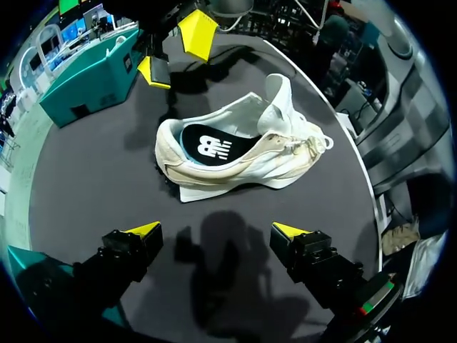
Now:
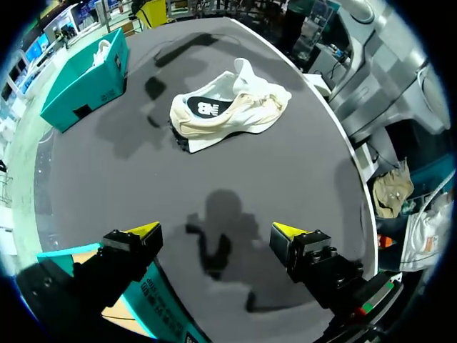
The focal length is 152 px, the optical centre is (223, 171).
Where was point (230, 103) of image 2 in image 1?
[249, 144]
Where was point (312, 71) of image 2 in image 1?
[339, 109]
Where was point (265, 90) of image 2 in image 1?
[302, 131]
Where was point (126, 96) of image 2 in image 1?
[127, 105]
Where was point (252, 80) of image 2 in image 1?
[288, 114]
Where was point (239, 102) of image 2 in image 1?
[263, 147]
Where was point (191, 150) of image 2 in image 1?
[183, 199]
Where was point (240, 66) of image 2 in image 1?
[275, 86]
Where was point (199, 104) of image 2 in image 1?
[202, 139]
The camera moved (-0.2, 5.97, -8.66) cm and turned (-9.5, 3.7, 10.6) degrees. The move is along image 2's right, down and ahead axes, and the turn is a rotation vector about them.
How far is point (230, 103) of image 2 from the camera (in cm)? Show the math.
Same point in image 1: (249, 144)
Lens distortion: too large to triangulate
Estimated depth ≈ 29.7 cm
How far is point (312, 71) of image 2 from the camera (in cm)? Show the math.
Same point in image 1: (339, 109)
Lens distortion: too large to triangulate
Estimated depth ≈ 89.6 cm
